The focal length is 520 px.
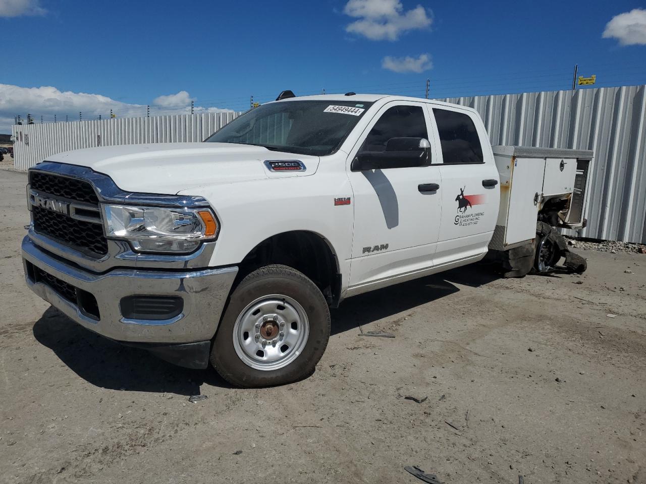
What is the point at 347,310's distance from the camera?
5441 millimetres

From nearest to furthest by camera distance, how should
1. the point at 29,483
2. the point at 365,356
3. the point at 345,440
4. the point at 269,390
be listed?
the point at 29,483 < the point at 345,440 < the point at 269,390 < the point at 365,356

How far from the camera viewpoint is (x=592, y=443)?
10.2 feet

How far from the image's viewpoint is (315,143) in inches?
163

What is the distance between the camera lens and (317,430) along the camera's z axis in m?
3.13

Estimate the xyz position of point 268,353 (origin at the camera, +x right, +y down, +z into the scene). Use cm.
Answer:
(-37, 76, 355)

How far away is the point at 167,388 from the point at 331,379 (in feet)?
3.76

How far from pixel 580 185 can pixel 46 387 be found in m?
7.21

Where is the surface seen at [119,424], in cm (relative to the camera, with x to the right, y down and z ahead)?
(-120, 108, 308)

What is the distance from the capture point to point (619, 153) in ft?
30.8

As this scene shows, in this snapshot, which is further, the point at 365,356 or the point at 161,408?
the point at 365,356

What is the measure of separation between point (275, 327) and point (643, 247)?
832 centimetres

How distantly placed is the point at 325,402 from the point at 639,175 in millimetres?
8330

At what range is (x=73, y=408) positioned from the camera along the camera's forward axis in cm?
323

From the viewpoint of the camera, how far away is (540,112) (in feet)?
33.1

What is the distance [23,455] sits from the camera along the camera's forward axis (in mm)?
2746

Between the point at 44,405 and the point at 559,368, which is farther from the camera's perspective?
the point at 559,368

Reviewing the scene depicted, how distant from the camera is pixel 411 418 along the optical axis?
3.31 metres

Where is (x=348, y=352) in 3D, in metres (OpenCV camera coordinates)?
(0.21, 0.92, 4.34)

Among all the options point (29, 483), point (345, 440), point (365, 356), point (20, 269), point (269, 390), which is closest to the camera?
point (29, 483)

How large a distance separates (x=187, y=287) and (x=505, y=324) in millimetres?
3472

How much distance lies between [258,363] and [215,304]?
0.63m

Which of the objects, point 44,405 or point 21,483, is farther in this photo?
point 44,405
